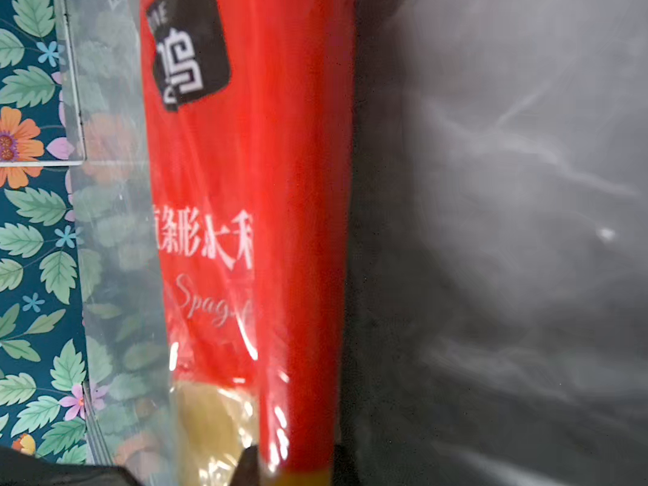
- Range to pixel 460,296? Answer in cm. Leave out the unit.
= 8.2
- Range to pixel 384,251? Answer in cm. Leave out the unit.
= 9.5
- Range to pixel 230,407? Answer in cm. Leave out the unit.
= 10.1
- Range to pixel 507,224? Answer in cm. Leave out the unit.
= 7.3
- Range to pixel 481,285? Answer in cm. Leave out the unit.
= 7.8
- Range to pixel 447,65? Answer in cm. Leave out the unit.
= 7.7
